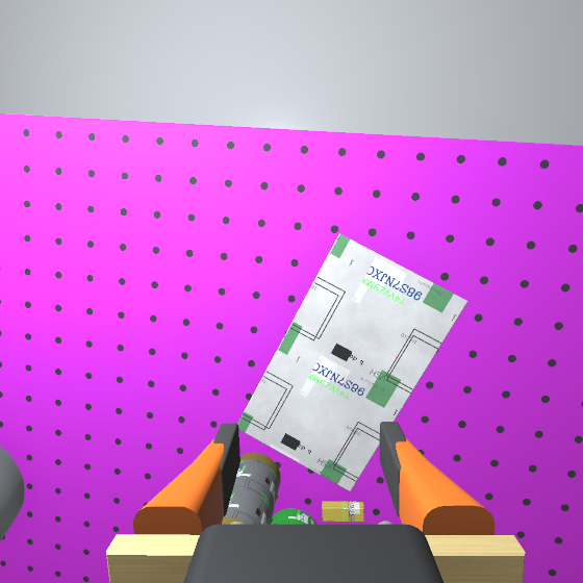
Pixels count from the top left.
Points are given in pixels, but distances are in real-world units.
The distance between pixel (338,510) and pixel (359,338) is 24.2 centimeters.
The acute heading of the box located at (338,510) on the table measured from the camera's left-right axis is 4°.
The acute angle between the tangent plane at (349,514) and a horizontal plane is 0°.
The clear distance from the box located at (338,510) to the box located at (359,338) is 6.6 centimeters.
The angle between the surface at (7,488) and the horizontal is 76°.
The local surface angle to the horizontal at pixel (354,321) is 0°.
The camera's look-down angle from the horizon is 80°.
